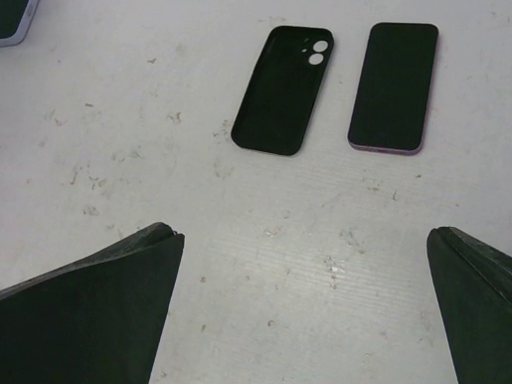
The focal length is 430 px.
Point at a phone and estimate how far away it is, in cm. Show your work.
Pixel: (394, 85)
Endpoints: (359, 81), (428, 92)
Span in pixels = sqrt((428 - 359)**2 + (92 - 81)**2) = 70 px
True span ~ 7.0 cm
Distance = focal length * true span / span in pixels = 430 * 7.0 / 70 = 43.0 cm
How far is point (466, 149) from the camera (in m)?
0.395
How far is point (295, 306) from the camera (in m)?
0.374
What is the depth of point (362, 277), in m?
0.372
